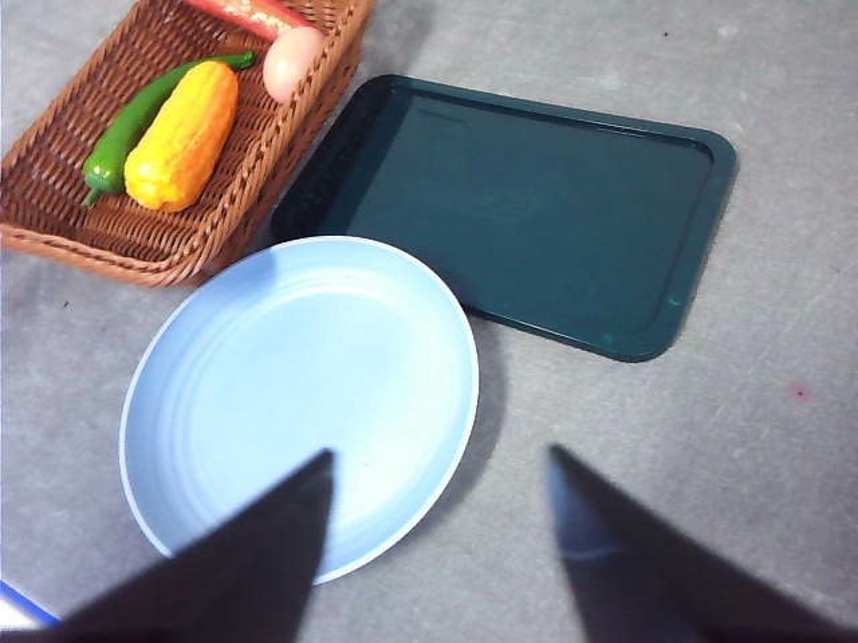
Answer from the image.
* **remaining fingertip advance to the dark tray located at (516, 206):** 27 cm
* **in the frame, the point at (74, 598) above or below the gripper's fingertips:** below
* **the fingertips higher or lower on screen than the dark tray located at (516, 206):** lower
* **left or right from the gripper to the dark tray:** right
